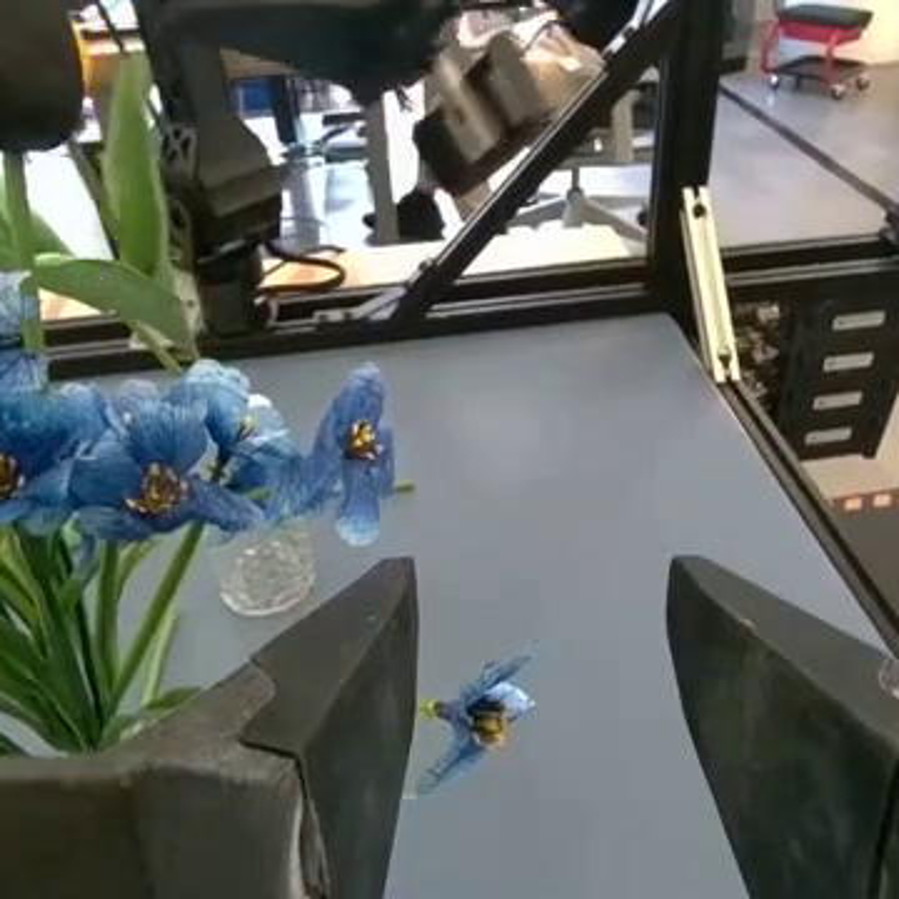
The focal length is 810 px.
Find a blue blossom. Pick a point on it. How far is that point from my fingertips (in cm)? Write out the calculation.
Where the fingertips would meet: pixel (542, 598), depth ≈ 11.0 cm
Blue blossom: pixel (345, 470), depth ≈ 16.9 cm
Ahead = object depth − fingertip depth = 16.9 − 11.0 = 5.9 cm
Right of the fingertips ≈ -3.5 cm
Down from the fingertips ≈ -1.6 cm
Distance = √(ahead² + right² + down²) = √(5.9² + (-3.5)² + (-1.6)²) = 7.0 cm
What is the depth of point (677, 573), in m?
0.104
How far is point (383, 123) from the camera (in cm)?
204.3
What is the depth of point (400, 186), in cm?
220.0
